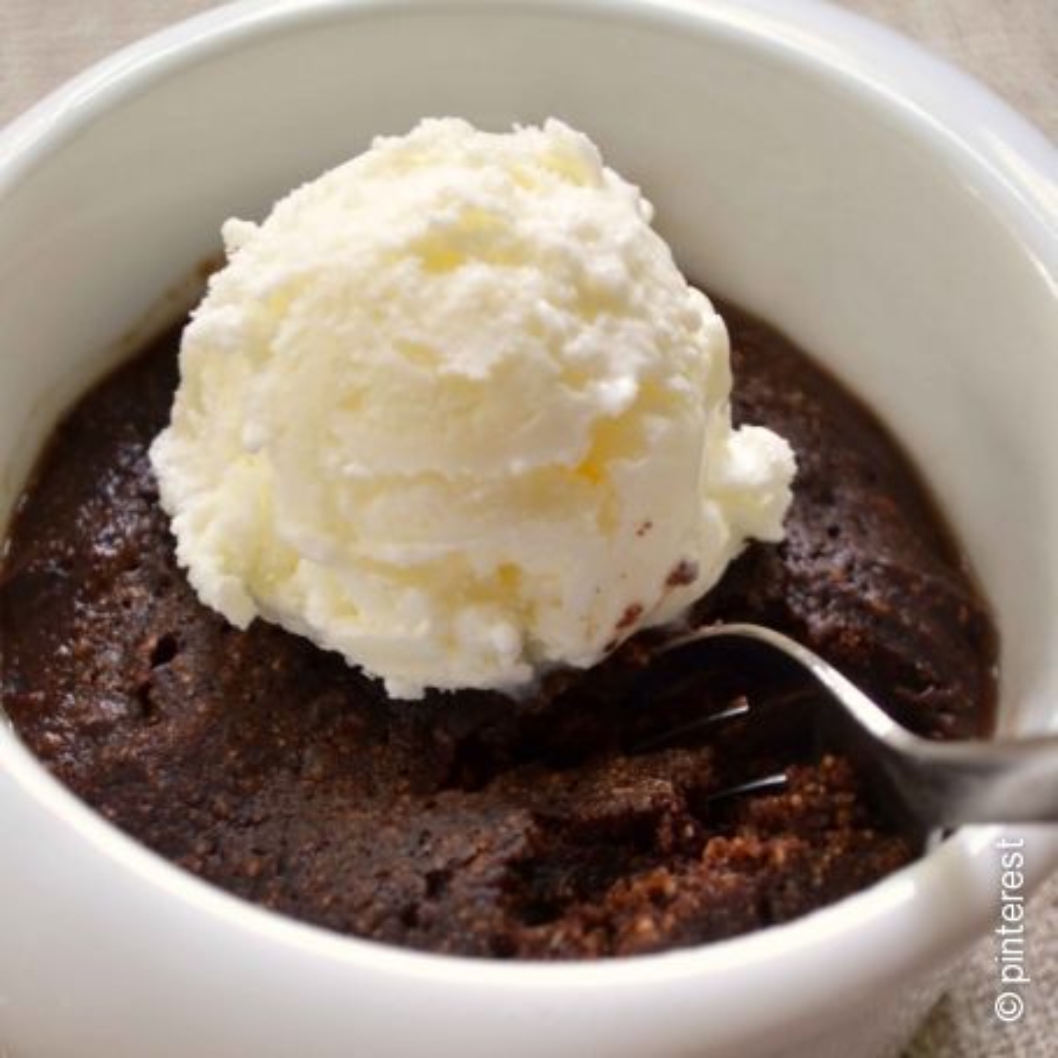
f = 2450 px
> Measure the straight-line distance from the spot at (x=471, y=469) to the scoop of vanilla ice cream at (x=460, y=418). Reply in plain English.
It's about 0.5 centimeters.
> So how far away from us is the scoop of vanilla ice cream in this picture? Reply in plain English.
Close to 21.5 centimeters.
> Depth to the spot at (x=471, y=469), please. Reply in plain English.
I'd estimate 21.6 centimeters.
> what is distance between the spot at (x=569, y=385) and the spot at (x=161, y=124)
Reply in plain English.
They're about 6.9 centimeters apart.
